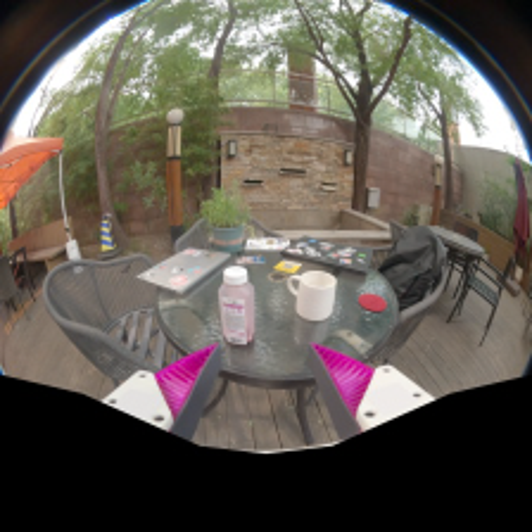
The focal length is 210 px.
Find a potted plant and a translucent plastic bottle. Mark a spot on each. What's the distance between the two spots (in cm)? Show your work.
Potted plant: at (226, 212), depth ~ 80.3 cm
Translucent plastic bottle: at (236, 295), depth ~ 35.9 cm
Gap across the image ~ 28.4 cm
Depth gap = 80.3 - 35.9 = 44.4 cm
Straight-line distance = sqrt(gap across the image**2 + depth gap**2) = sqrt(28.4**2 + 44.4**2) = 52.7 cm
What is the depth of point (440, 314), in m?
1.475
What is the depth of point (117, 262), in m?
0.814
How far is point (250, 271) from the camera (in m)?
0.708
